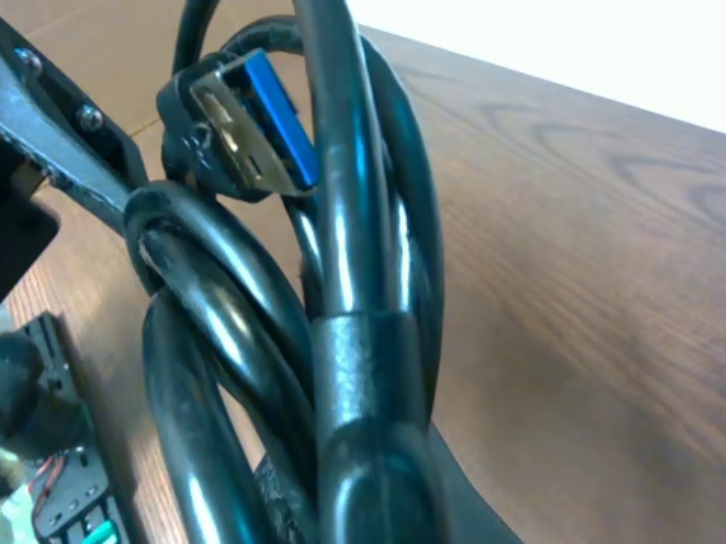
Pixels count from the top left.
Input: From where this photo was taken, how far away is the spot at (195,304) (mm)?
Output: 94 millimeters.
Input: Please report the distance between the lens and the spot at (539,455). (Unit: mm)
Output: 395 millimeters.
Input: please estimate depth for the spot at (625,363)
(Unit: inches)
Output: 16.8 inches.
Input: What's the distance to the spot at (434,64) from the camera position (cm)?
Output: 81.3 centimeters.
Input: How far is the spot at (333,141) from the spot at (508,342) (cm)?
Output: 42.3 centimeters.
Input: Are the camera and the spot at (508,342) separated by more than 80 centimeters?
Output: No.
